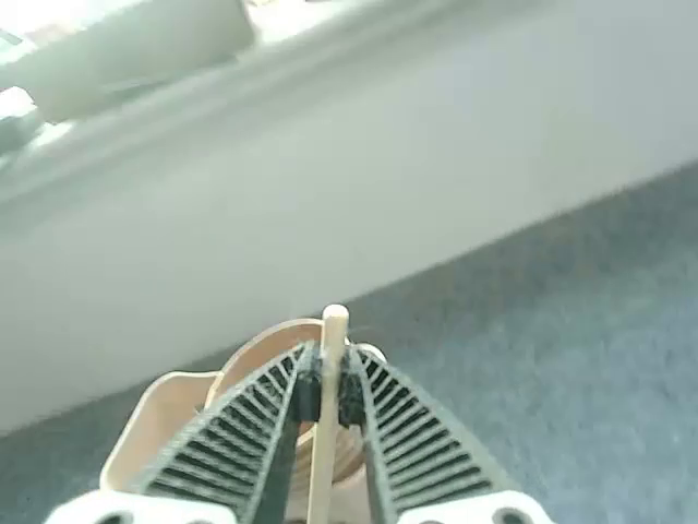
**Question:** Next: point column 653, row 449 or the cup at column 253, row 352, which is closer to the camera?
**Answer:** cup at column 253, row 352

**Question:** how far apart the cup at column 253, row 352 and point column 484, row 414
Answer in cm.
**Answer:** 20

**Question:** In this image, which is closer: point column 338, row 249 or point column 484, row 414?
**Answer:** point column 484, row 414

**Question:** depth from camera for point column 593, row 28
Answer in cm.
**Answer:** 43

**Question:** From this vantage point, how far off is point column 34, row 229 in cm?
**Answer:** 45

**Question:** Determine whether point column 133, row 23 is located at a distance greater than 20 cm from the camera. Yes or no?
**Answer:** yes

